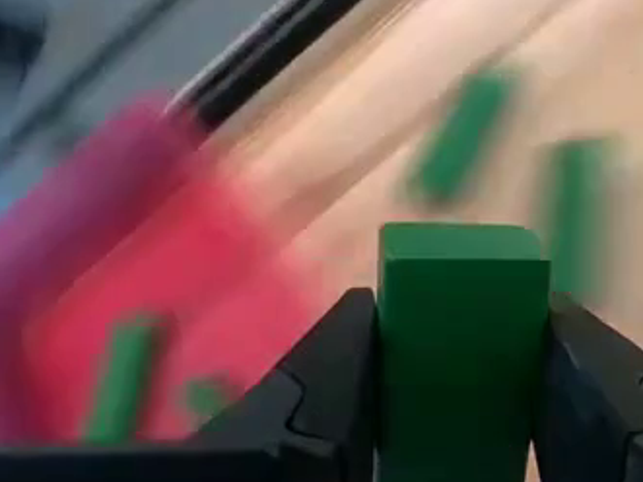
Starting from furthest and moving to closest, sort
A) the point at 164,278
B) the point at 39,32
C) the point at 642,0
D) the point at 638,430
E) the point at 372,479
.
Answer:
the point at 39,32 > the point at 164,278 > the point at 642,0 > the point at 372,479 > the point at 638,430

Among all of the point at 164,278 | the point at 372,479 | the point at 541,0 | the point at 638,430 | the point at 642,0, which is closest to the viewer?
the point at 638,430

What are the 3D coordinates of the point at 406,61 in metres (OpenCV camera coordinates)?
(0.048, -0.099, 0.341)

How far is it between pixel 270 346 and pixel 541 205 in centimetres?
15.1

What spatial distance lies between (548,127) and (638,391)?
0.247 meters

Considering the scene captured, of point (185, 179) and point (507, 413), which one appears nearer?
point (507, 413)

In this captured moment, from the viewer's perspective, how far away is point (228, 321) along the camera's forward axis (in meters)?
0.343

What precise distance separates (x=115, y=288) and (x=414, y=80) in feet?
0.695

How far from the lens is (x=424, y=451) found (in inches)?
3.61

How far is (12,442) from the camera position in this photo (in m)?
0.360

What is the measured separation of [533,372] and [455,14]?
0.291m

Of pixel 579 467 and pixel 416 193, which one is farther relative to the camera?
pixel 416 193

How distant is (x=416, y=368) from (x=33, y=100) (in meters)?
2.079

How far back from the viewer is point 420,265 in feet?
0.277

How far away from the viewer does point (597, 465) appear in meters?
0.067

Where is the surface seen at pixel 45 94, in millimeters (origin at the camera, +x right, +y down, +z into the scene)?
(-802, -432, 1916)

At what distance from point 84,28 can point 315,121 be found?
182.0cm

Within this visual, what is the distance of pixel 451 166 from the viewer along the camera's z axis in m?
0.295

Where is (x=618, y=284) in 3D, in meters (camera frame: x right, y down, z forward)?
(0.126, 0.019, 0.256)

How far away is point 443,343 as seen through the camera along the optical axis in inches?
3.42

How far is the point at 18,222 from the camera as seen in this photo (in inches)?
13.95

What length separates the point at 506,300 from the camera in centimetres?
8.5

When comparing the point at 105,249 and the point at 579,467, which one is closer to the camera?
the point at 579,467
